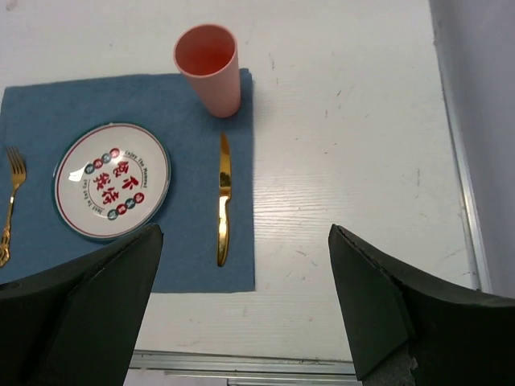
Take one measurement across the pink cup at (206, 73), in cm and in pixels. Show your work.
Real size ≈ 12.7 cm
Opposite edges: (202, 25), (211, 113)
Size in the image = √((211 − 202)² + (113 − 25)²) = 88 px
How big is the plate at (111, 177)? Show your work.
Real size ≈ 19.4 cm
Opposite edges: (76, 231), (147, 130)
Size in the image = √((147 − 76)² + (231 − 130)²) = 123 px
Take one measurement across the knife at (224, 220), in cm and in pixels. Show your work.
Real size ≈ 20.3 cm
Opposite edges: (223, 265), (226, 138)
Size in the image = √((226 − 223)² + (265 − 138)²) = 127 px
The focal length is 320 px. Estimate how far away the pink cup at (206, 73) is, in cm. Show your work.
Depth = focal length × real size / size in the image = 320 × 12.7 / 88 = 46.2 cm
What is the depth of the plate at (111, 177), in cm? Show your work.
Depth = focal length × real size / size in the image = 320 × 19.4 / 123 = 50.5 cm
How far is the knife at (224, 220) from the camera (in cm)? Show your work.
Depth = focal length × real size / size in the image = 320 × 20.3 / 127 = 51.1 cm
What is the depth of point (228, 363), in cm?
43.0
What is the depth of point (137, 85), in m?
0.562
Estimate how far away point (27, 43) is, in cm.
62.0
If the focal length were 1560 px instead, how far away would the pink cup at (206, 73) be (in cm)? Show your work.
Depth = focal length × real size / size in the image = 1560 × 12.7 / 88 = 225.1 cm
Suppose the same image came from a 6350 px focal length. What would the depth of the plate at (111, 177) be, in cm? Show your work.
Depth = focal length × real size / size in the image = 6350 × 19.4 / 123 = 1001.5 cm
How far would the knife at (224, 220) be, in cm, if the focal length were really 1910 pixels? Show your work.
Depth = focal length × real size / size in the image = 1910 × 20.3 / 127 = 305.3 cm
